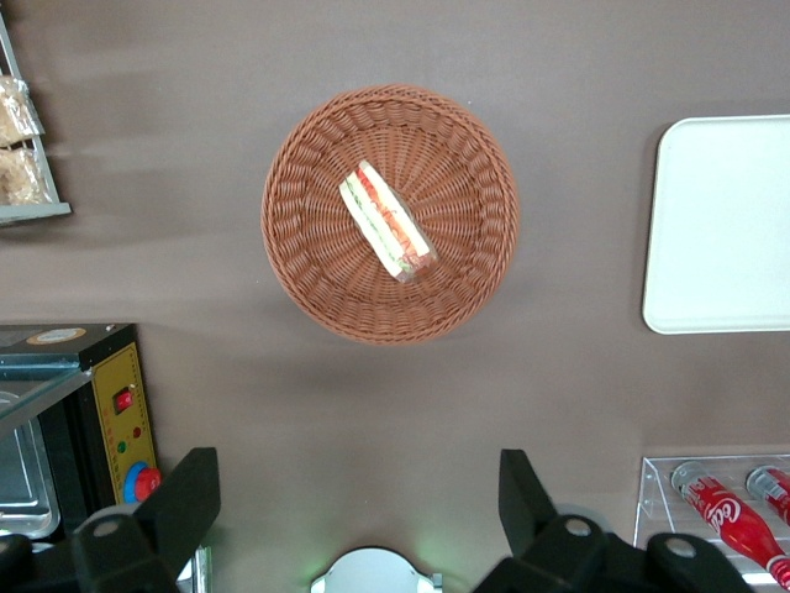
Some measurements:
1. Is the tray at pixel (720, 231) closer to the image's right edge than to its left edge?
yes
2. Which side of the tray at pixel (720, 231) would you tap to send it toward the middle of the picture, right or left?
right
